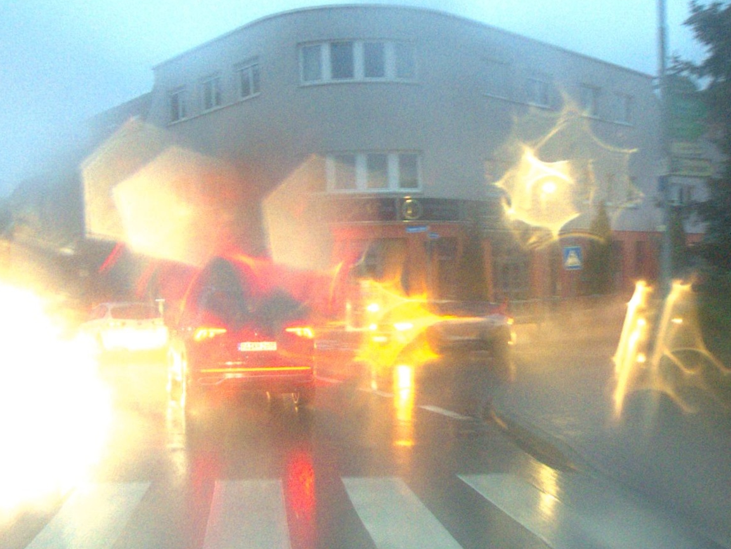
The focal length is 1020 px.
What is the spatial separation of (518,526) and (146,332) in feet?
67.8

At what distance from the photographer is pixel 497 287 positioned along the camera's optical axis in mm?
37653

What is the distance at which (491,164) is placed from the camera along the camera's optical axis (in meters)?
36.6

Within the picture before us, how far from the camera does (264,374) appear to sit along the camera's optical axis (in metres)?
13.4

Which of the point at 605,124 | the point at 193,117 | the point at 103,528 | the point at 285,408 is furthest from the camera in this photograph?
the point at 605,124

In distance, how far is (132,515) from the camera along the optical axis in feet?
24.1

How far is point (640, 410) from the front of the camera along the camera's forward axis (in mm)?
11793

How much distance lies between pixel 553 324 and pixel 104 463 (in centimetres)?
2828

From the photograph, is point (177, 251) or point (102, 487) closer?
point (102, 487)

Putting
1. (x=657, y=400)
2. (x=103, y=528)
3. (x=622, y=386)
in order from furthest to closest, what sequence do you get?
1. (x=622, y=386)
2. (x=657, y=400)
3. (x=103, y=528)

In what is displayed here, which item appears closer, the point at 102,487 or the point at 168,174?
the point at 102,487

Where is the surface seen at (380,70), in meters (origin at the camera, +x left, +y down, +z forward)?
(-0.53, -6.51, 34.53)

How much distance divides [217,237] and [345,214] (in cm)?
675

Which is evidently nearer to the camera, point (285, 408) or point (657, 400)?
point (657, 400)

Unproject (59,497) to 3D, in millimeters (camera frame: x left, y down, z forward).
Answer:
(2361, 1646, 8205)

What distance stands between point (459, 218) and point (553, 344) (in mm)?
5606

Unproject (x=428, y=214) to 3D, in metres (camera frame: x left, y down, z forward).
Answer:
(-1.96, -1.79, 31.84)

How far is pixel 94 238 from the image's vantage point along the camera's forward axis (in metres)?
50.2

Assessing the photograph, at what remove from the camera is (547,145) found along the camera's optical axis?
40.0 meters

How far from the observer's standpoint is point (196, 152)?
133 feet

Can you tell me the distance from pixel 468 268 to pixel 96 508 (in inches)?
1085

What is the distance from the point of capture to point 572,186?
41.4m

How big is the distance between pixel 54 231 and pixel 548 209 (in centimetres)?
3535
